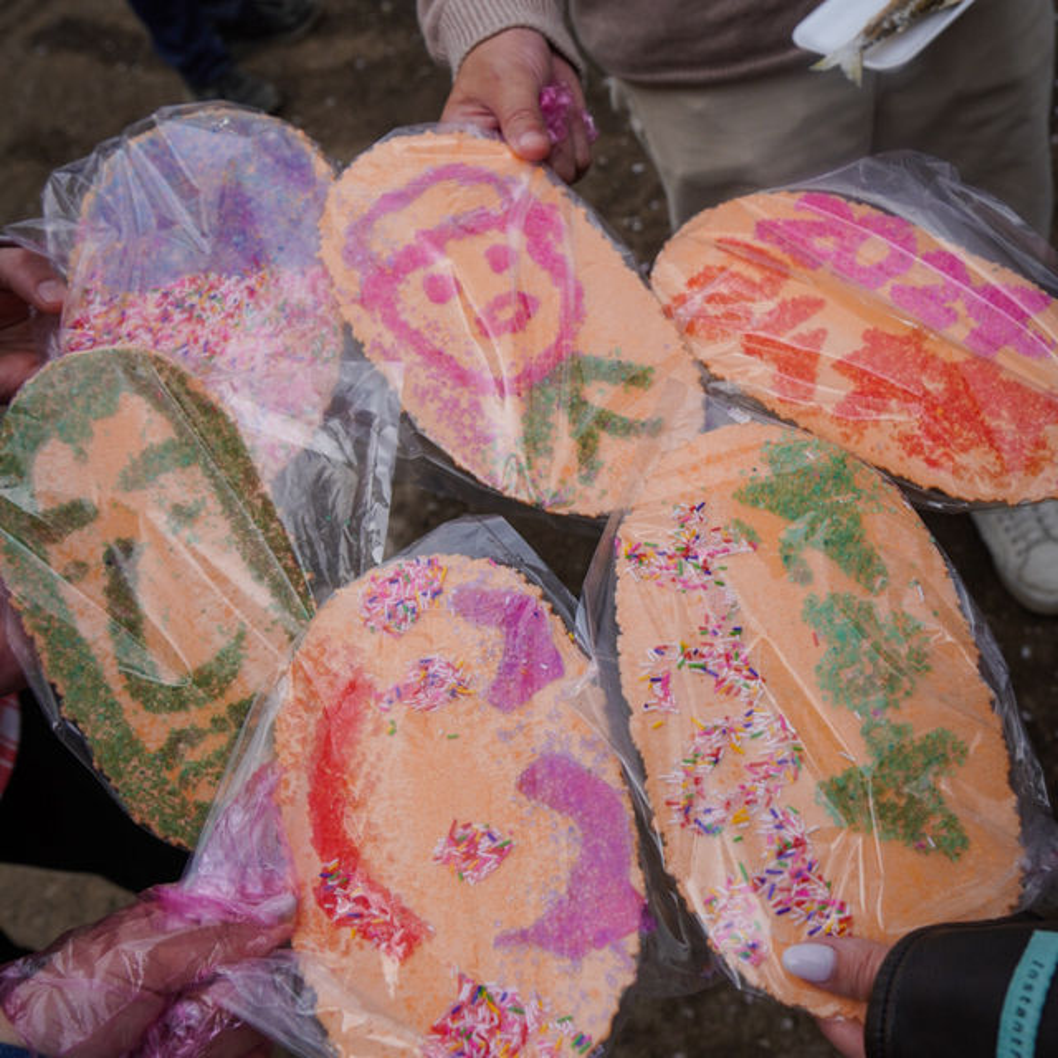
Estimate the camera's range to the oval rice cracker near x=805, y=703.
It's 0.460 m away.
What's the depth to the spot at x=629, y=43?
Somewhere near 0.601 m.
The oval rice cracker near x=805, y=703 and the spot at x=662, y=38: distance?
My estimate is 0.323 m.
